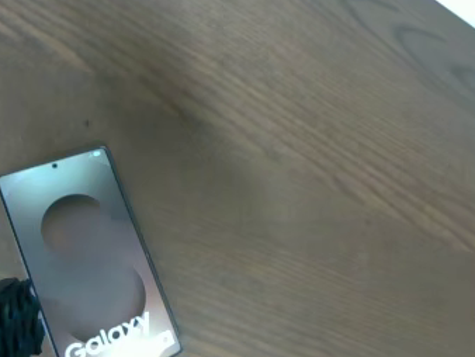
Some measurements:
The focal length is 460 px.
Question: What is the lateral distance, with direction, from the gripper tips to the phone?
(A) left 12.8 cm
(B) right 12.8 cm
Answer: A

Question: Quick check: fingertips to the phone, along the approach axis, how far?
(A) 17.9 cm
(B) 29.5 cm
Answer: A

